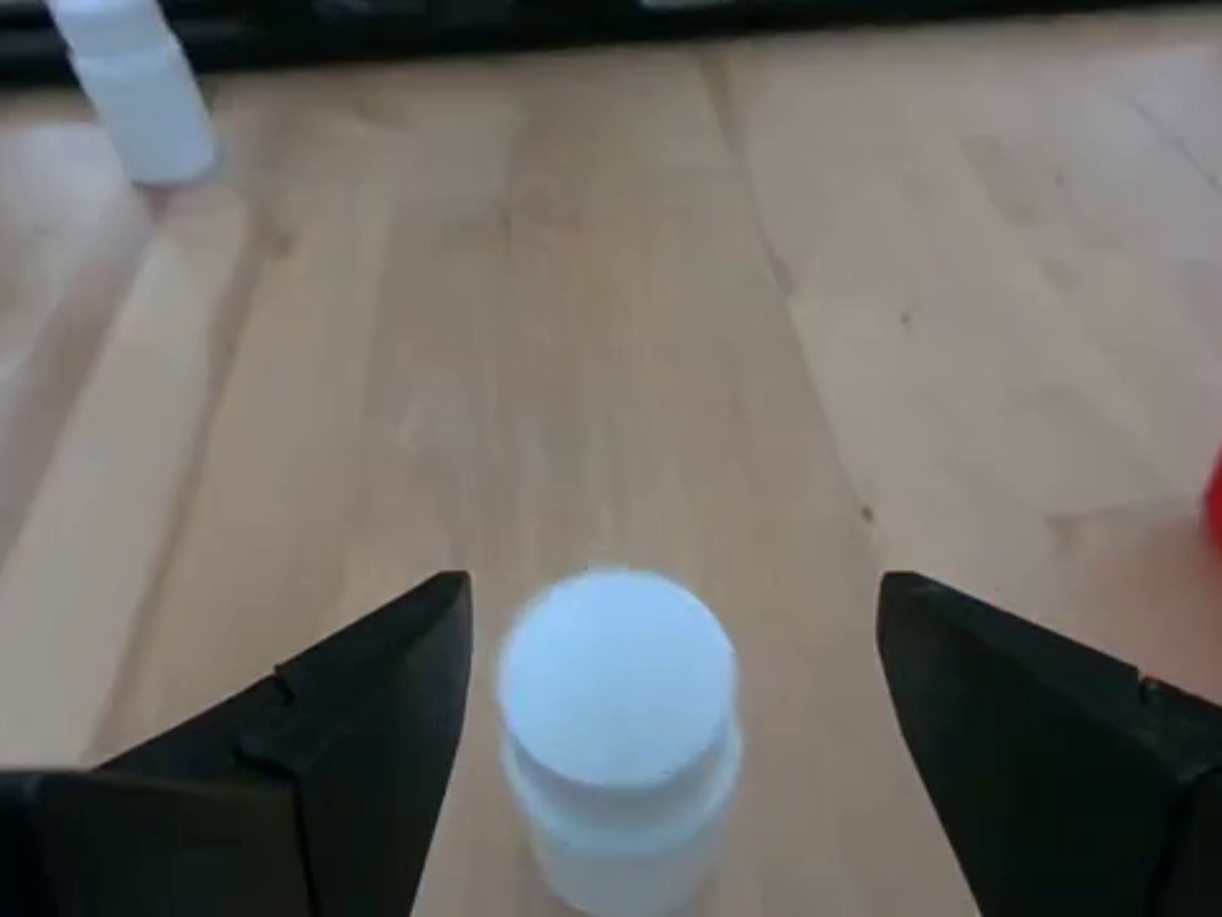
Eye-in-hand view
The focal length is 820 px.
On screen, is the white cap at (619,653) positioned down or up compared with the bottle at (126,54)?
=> Down.
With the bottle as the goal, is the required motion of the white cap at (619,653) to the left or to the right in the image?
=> Left.
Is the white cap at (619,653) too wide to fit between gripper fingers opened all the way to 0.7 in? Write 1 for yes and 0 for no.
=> 1
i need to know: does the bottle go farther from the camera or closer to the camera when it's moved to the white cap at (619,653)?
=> Closer.
